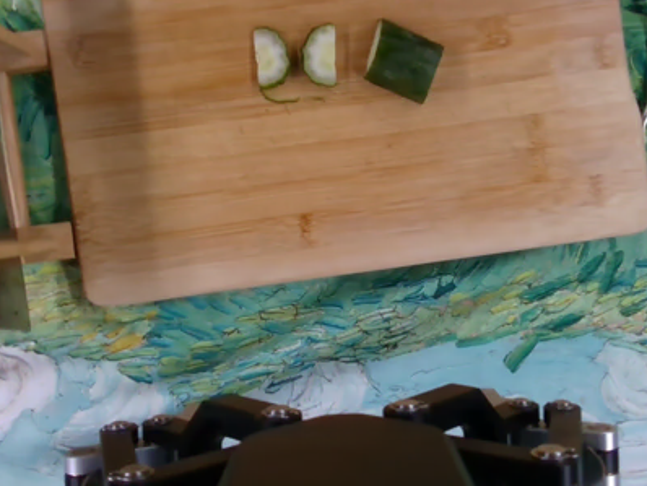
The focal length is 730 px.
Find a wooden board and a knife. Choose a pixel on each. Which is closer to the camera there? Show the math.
Wooden board: pixel (239, 192), depth ≈ 43.0 cm
Knife: pixel (2, 301), depth ≈ 37.5 cm
Comparison: 37.5 < 43.0
Answer: knife
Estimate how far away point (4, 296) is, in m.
0.379
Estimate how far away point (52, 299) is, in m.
0.441
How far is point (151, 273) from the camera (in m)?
0.430
